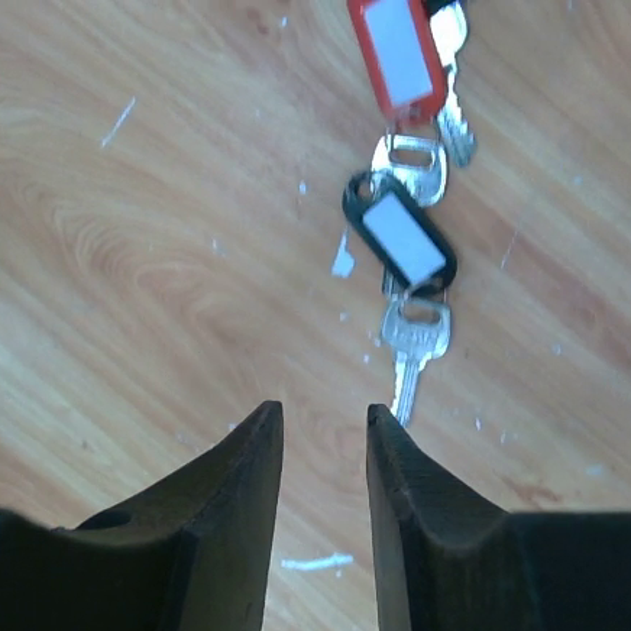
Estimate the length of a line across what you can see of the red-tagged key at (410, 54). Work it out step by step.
Physical size ≈ 2.1 cm
Edges: (367, 67), (435, 47)
Size in pixels = sqrt((435 - 367)^2 + (67 - 47)^2) = 71 px
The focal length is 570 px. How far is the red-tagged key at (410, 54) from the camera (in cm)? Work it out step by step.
Depth = focal length * physical size / size in pixels = 570 * 2.1 / 71 = 16.9 cm
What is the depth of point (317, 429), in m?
0.226
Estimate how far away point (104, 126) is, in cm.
20.1
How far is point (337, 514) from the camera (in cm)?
23.9
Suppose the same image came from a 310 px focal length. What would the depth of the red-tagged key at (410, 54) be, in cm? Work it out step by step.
Depth = focal length * physical size / size in pixels = 310 * 2.1 / 71 = 9.2 cm
